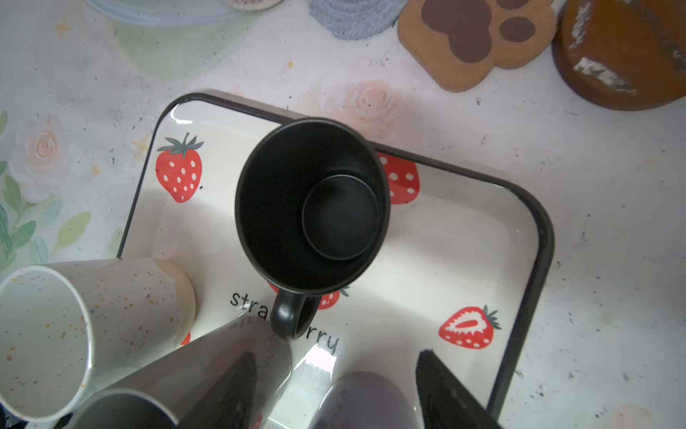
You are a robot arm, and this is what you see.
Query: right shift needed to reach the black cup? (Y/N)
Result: N.
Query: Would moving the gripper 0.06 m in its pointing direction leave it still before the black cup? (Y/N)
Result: Y.
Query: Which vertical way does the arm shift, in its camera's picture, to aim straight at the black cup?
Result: The gripper should go up.
